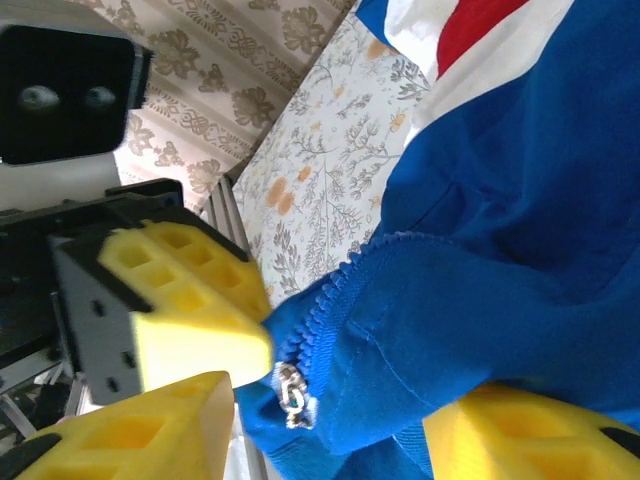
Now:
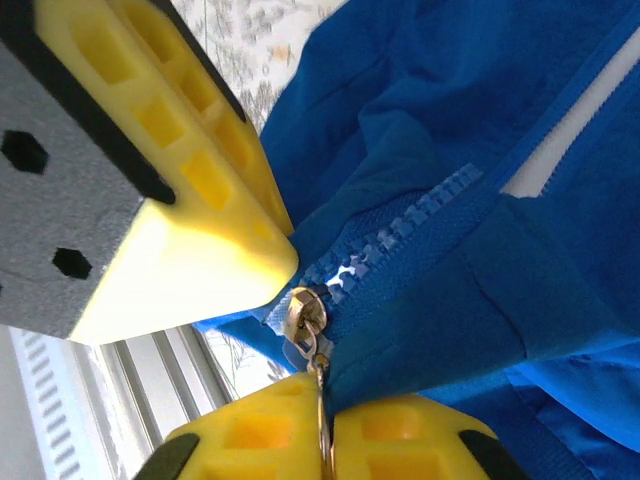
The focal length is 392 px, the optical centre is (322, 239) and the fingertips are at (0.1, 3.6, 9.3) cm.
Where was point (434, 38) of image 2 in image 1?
[497, 153]
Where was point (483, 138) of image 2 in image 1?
[586, 252]
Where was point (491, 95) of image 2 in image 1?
[574, 199]
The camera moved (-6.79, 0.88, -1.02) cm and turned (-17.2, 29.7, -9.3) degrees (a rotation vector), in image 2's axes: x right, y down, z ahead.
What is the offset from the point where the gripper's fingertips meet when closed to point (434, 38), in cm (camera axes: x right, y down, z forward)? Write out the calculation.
Match in image 1: (497, 153)
Lens distortion: small
Without the rotation = (497, 153) rotated by (17.2, -29.7, 9.3) degrees = (310, 45)
Disparity in x = 310 − 434 = -124 px
Pixels from centre = 310 − 322 = -12 px
Depth = (focal length × move right − pixels from centre × move ahead) ÷ disparity = (392 × (-6.79) − (-12) × (-1.02)) ÷ (-124) = (-2661.68 − 12.24) ÷ (-124) = -2673.92 ÷ (-124) = 21.6 cm
Right of the camera ≈ 6.2 cm
Down from the camera ≈ -11.3 cm
From the fingertips = (right, down, depth) − fingertips = (6.2, -11.3, 21.6) − (0.1, 3.6, 9.3) = (6.1, -14.9, 12.3) cm
If I closed now, would that point be between the fingertips? no
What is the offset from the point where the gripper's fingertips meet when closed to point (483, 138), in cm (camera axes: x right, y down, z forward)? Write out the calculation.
Match in image 1: (586, 252)
Lens distortion: small
Without the rotation = (586, 252) rotated by (17.2, -29.7, 9.3) degrees = (358, 159)
Disparity in x = 358 − 483 = -125 px
Pixels from centre = 358 − 322 = 36 px
Depth = (focal length × move right − pixels from centre × move ahead) ÷ disparity = (392 × (-6.79) − 36 × (-1.02)) ÷ (-125) = (-2661.68 − (-36.72)) ÷ (-125) = -2624.96 ÷ (-125) = 21.0 cm
Right of the camera = (x − centre x) × depth ÷ focal length = (483 − 322) × 21.0 ÷ 392 = 8.6 cm
Down from the camera = (y − centre y) × depth ÷ focal length = (138 − 239) × 21.0 ÷ 392 = -5.4 cm
From the fingertips = (right, down, depth) − fingertips = (8.6, -5.4, 21.0) − (0.1, 3.6, 9.3) = (8.5, -9.0, 11.7) cm
If I closed now, would that point be between the fingertips? no
